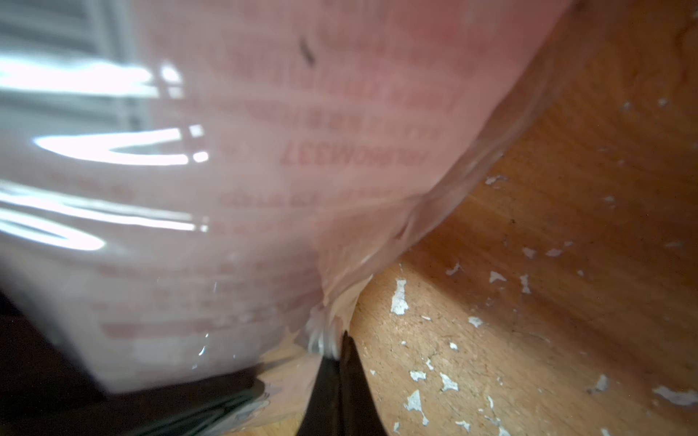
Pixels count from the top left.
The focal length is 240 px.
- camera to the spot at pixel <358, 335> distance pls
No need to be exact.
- Approximately 15 centimeters.
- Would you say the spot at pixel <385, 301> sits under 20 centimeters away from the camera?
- Yes
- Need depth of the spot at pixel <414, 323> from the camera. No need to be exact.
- Roughly 13 centimeters.
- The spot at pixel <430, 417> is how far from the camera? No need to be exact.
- Its depth is about 13 centimeters.
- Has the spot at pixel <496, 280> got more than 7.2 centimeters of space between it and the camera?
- Yes
